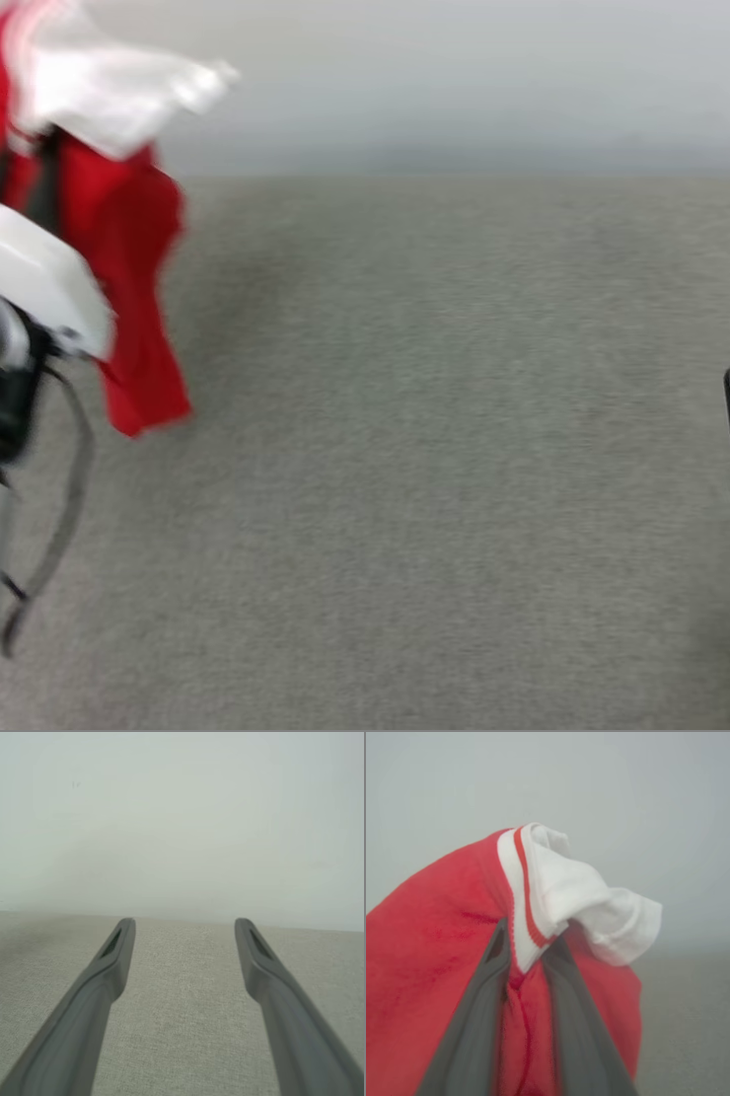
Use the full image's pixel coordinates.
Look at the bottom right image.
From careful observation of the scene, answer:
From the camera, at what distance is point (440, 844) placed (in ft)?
1.507

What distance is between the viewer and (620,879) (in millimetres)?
542

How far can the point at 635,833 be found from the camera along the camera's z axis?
49.6 centimetres

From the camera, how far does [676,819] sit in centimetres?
49.4

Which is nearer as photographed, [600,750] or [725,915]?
[600,750]

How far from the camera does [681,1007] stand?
0.383 metres

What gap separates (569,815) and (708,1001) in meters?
0.389

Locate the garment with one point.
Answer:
(418,960)

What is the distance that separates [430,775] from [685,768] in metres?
0.455

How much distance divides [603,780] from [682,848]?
0.747ft

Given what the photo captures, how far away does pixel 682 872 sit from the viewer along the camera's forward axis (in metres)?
0.556

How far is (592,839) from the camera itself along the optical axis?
491 mm

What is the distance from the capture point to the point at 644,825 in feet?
1.607

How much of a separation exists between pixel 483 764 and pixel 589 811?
0.671 ft

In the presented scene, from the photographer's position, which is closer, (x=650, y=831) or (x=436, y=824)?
(x=436, y=824)

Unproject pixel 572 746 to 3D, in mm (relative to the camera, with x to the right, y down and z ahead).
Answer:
(41, -284, 408)

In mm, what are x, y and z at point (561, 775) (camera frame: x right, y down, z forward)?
(24, -244, 428)

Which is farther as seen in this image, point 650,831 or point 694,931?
point 694,931
